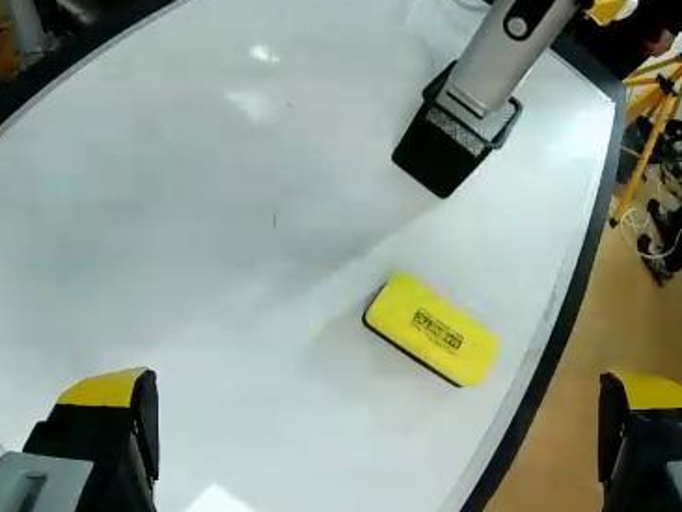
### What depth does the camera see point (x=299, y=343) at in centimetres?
Point (x=299, y=343) lies at roughly 30.3 cm from the camera.

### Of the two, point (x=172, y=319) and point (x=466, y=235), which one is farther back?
In this photo, of point (x=172, y=319) and point (x=466, y=235), the more distant one is point (x=466, y=235).

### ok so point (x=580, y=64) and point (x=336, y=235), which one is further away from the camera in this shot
Of point (x=580, y=64) and point (x=336, y=235), the more distant from the viewpoint is point (x=580, y=64).

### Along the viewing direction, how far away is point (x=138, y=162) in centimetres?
From where the picture was taken, point (x=138, y=162) is about 32.4 cm away.

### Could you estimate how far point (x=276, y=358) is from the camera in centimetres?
In camera coordinates, point (x=276, y=358) has a depth of 29.5 cm.

